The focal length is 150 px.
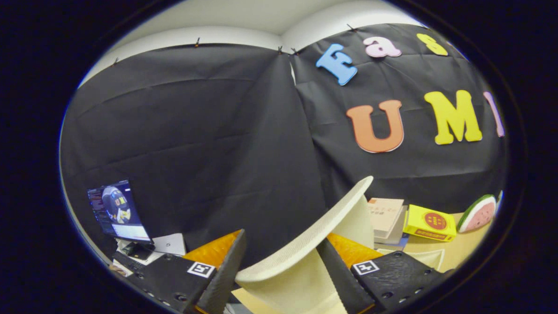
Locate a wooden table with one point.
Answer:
(463, 250)

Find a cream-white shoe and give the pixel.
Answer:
[303, 246]

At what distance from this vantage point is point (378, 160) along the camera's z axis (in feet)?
2.348

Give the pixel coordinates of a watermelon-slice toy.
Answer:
[479,213]

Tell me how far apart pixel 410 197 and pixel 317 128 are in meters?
0.798

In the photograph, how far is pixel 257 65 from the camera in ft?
2.867

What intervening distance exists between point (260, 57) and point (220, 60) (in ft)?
1.110

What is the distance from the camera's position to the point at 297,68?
102.7 centimetres

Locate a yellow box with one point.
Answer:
(430, 223)

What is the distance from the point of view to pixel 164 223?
59.5cm

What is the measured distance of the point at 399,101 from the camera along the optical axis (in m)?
0.564

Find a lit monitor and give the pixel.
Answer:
(118, 211)

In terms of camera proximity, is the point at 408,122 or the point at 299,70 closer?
the point at 408,122

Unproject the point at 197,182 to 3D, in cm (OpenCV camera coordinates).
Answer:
(-42.5, 14.6, 69.8)

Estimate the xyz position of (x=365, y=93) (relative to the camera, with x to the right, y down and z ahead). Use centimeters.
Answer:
(50.5, -44.4, 71.2)

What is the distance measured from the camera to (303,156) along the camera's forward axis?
952 mm

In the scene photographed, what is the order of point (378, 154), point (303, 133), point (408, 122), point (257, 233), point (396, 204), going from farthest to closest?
point (303, 133), point (257, 233), point (378, 154), point (408, 122), point (396, 204)

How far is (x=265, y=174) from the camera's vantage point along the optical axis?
849 millimetres

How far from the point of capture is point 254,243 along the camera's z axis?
2.560 ft

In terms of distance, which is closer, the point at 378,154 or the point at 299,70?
the point at 378,154

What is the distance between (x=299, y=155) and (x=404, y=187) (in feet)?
2.244

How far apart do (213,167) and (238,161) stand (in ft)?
0.475
